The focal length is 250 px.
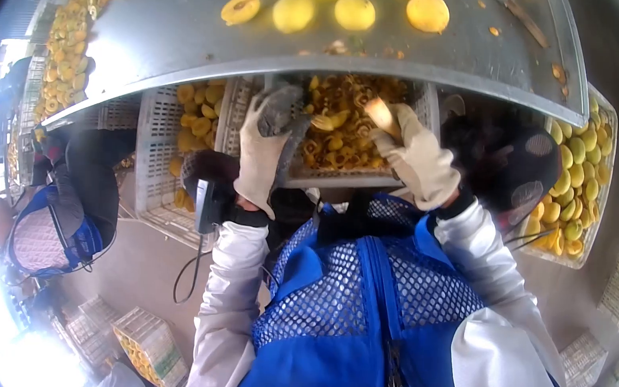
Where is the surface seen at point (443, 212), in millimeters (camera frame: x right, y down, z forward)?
(162, 23, 267)

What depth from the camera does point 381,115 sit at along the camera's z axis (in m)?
0.268

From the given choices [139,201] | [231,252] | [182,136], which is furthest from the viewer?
[182,136]

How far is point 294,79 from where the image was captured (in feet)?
2.328

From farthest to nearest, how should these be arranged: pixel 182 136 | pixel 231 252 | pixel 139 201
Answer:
pixel 182 136 > pixel 139 201 > pixel 231 252

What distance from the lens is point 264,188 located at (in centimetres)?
28.7

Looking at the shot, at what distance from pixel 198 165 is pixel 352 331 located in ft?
1.280

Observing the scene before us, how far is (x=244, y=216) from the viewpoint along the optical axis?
29.5 cm

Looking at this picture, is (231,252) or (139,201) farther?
(139,201)

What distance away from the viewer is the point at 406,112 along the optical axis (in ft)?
0.859

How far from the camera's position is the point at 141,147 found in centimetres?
64.6

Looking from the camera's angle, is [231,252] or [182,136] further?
[182,136]

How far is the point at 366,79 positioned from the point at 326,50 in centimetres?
39.6

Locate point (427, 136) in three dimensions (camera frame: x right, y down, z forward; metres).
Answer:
(0.137, -0.067, 0.257)

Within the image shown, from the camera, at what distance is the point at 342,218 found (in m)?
0.339

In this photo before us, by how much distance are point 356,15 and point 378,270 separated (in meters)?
0.350

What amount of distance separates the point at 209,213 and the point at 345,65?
0.256 m

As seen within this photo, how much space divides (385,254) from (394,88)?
23.11 inches

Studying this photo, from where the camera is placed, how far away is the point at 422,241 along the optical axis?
0.233 meters

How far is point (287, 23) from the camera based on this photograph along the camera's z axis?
326 millimetres

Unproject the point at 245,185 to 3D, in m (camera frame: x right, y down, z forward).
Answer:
(-0.077, -0.009, 0.286)

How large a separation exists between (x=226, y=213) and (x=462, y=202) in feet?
0.944
